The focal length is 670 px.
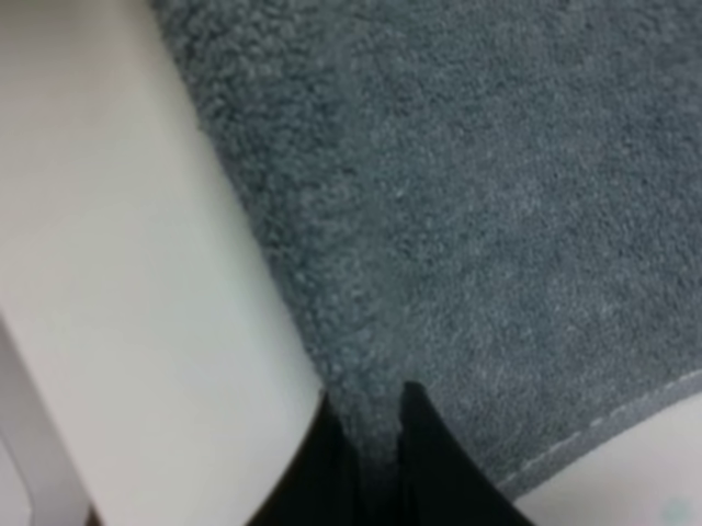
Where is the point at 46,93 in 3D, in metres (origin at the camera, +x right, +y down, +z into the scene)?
(-0.074, -0.041, 0.162)

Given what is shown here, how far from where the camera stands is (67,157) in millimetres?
166

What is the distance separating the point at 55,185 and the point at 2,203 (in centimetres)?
1.4

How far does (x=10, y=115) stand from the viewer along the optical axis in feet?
0.54

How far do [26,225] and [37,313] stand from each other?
0.02 metres

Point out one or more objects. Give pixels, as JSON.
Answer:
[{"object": "pale hem", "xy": [598, 426]}, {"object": "towel", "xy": [473, 220]}]

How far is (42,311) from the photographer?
0.578 feet

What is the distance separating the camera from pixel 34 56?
0.526ft

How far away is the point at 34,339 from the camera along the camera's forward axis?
0.584 ft

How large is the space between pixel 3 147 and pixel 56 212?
0.02 metres

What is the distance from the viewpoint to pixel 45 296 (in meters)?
0.17

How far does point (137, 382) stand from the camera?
0.18m

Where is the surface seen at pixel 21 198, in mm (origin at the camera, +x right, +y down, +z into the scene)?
(-83, -16, 169)

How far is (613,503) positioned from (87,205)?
0.532 feet

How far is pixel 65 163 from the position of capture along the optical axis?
16.7 centimetres
